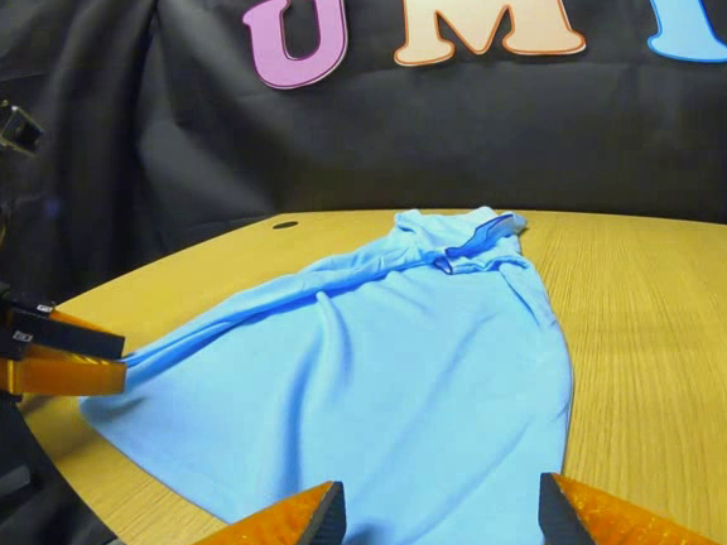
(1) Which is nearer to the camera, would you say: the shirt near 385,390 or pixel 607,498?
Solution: pixel 607,498
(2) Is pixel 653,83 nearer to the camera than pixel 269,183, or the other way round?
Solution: pixel 653,83
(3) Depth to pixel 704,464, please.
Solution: about 4.8 inches
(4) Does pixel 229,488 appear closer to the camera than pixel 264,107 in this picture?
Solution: yep
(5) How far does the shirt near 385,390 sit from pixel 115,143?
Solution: about 41.3 inches
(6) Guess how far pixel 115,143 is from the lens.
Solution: about 34.5 inches
